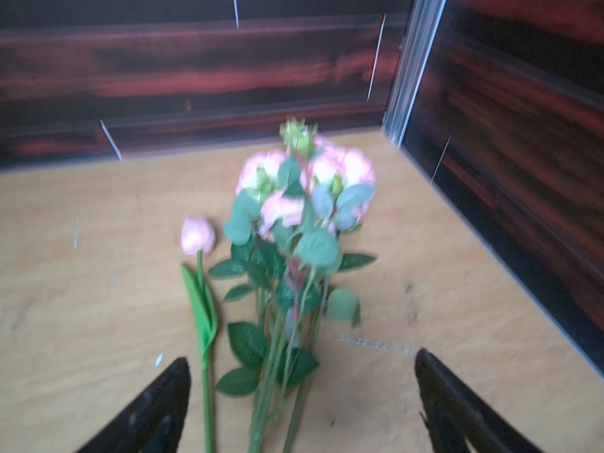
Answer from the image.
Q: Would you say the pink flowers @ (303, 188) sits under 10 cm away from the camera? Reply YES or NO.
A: NO
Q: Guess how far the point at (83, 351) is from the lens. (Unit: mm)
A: 216 mm
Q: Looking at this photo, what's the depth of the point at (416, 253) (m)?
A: 0.299 m
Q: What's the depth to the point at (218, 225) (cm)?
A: 31.9 cm
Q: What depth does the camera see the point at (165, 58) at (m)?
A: 0.362 m
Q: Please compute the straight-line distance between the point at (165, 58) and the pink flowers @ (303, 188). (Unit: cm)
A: 30.1 cm
